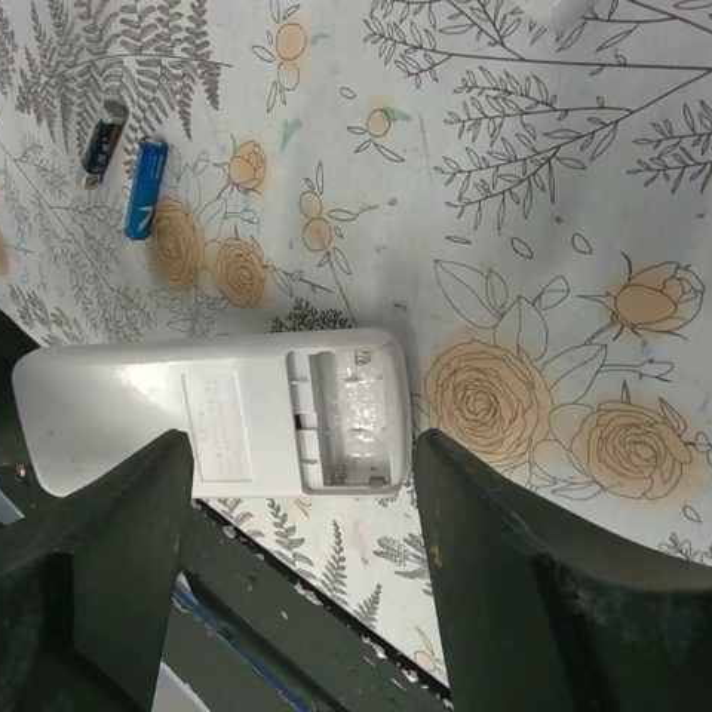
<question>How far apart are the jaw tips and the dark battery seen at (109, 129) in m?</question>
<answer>0.184 m</answer>
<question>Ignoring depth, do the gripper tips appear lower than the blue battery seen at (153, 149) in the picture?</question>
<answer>yes</answer>
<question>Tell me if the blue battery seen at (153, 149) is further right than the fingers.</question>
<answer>no</answer>
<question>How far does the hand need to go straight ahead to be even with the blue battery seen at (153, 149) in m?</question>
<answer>0.144 m</answer>
